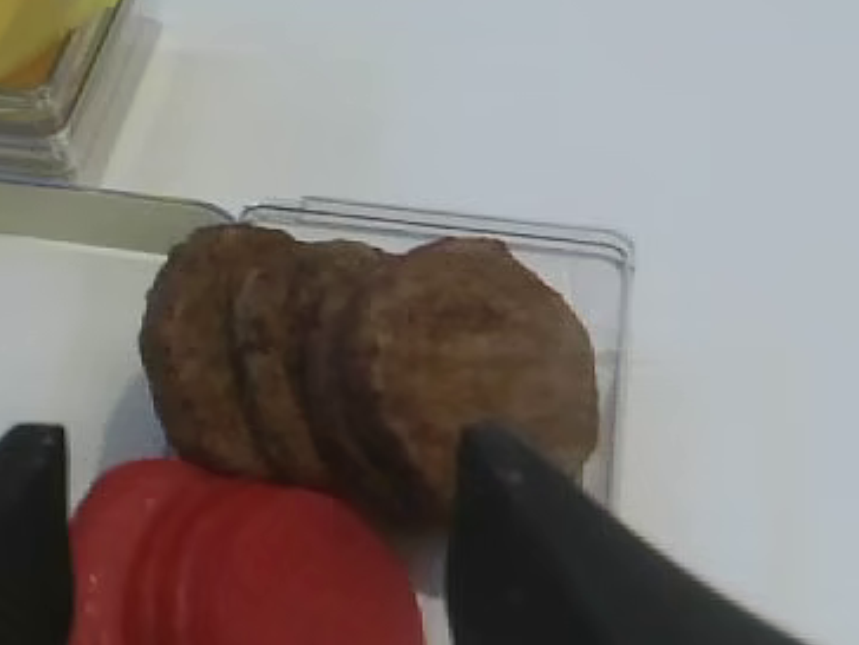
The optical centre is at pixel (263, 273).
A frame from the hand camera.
From the gripper's fingertips, what is the position of the dark brown patties, in meters? Axes: x right, y down, z forward. 0.033, -0.003, 0.215
How far is the round red tomato slices from the closed-fingertip point along each camera axis (x right, y down, z forward)? Report x, y, z in meters, measured from the fingertips. 0.000, 0.069, 0.184
